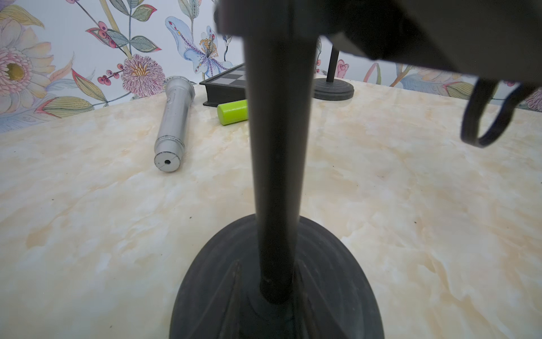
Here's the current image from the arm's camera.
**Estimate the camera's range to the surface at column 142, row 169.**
Close to 21.9 centimeters.

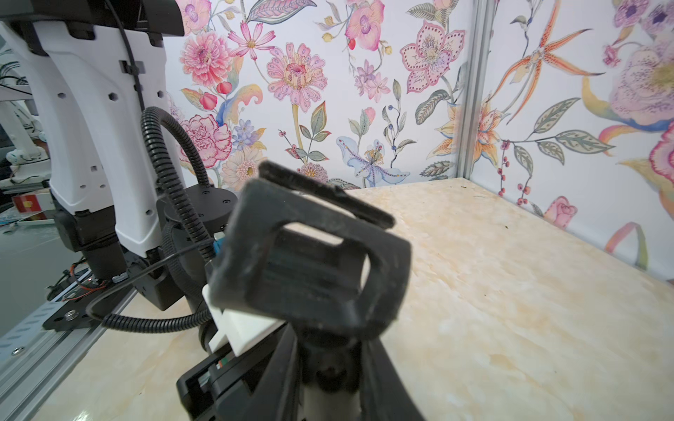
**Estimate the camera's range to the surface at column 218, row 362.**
Close to 16.8 centimeters.

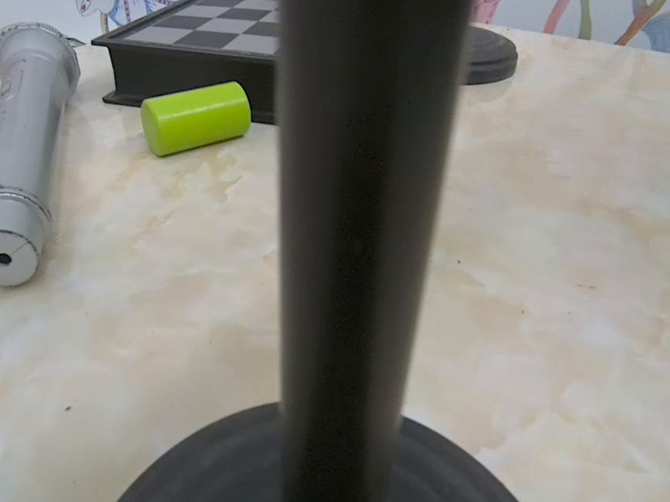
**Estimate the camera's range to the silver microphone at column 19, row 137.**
Close to 24.5 centimeters.

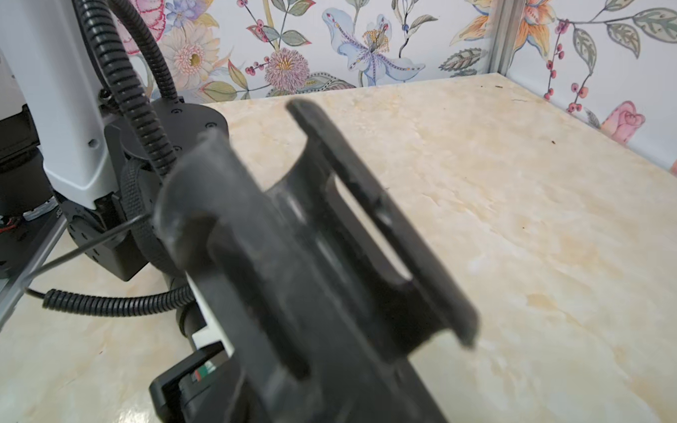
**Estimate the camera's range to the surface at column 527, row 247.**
Close to 34.2 centimeters.

